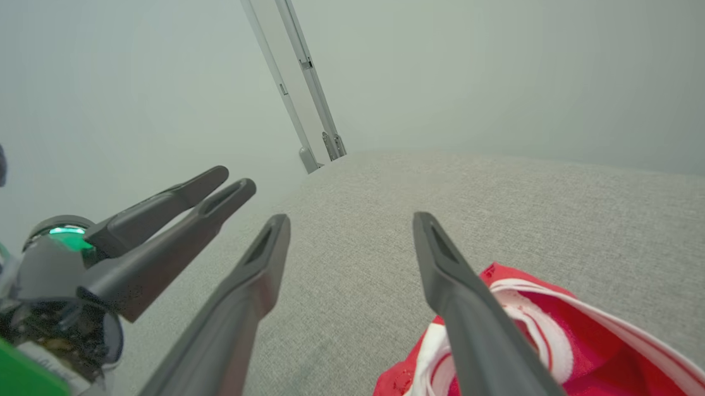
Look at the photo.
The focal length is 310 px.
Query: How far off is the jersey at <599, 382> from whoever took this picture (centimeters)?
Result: 14.2 centimeters
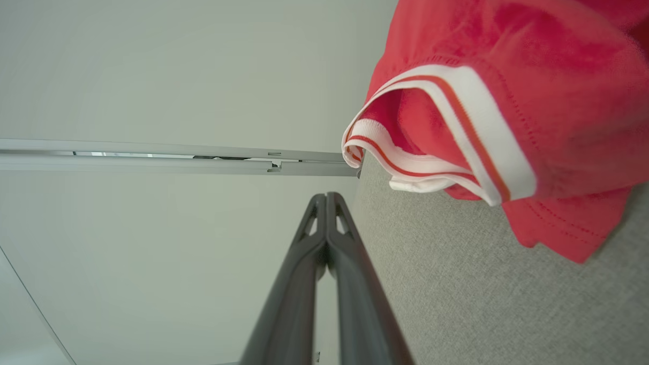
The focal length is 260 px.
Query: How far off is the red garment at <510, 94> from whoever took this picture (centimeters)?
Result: 9.4 centimeters
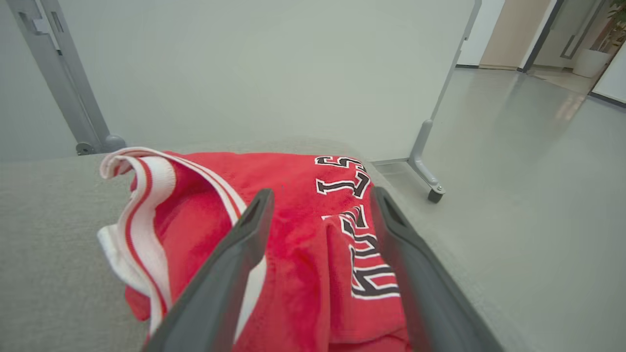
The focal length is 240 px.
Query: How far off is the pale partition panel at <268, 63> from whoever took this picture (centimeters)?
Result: 59.4 centimeters
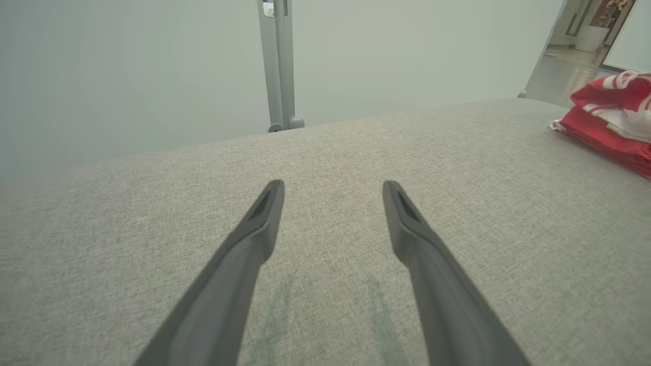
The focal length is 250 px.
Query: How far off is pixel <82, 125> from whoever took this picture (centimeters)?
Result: 44.5 centimeters
